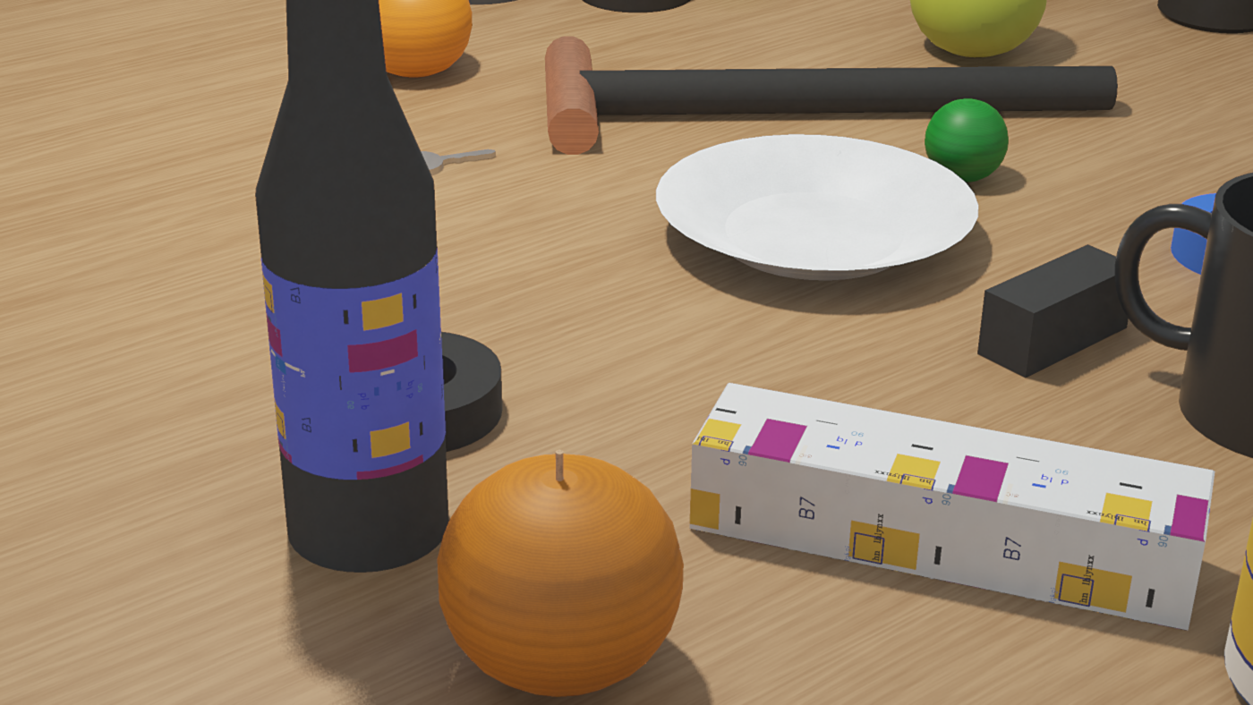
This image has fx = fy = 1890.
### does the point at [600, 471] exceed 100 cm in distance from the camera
no

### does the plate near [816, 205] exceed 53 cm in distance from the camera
yes

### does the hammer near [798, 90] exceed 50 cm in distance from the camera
yes

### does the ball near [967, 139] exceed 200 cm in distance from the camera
no

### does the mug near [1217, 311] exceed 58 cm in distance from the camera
yes

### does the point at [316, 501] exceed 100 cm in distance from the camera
no

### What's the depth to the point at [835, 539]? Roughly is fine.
68 cm

